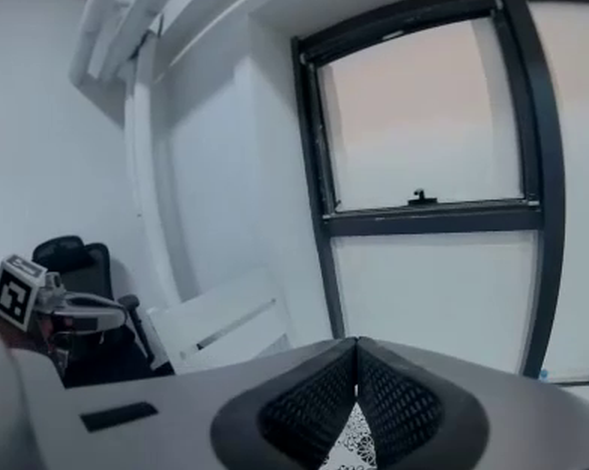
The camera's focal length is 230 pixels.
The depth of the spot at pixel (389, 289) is 91 centimeters.
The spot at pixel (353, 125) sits 85 centimeters from the camera.
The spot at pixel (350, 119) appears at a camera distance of 85 centimeters.
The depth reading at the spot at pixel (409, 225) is 76 centimeters.
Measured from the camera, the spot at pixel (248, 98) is 74 centimeters away.
